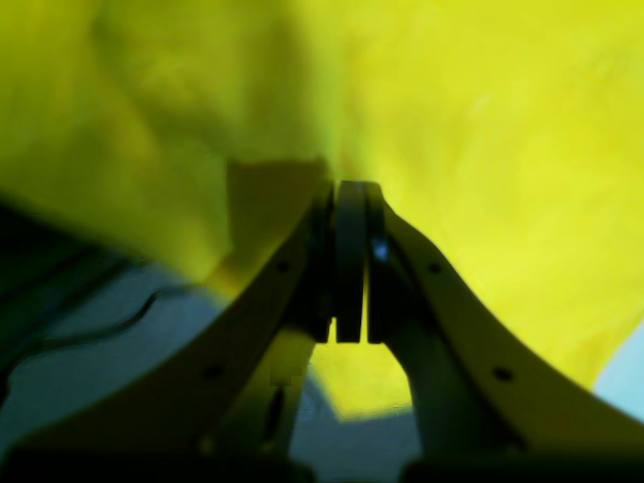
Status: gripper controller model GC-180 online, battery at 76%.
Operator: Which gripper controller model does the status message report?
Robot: The status message reports gripper controller model GC-180.
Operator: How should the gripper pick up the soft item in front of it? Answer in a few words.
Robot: Pinch a fold and lift gently
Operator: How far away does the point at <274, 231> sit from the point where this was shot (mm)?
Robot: roughly 157mm
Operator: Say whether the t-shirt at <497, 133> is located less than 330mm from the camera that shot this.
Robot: yes
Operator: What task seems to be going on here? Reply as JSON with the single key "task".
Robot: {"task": "handling a piece of yellow fabric"}
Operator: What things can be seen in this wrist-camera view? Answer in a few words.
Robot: Black gripper, yellow cloth, dark cable, grey surface
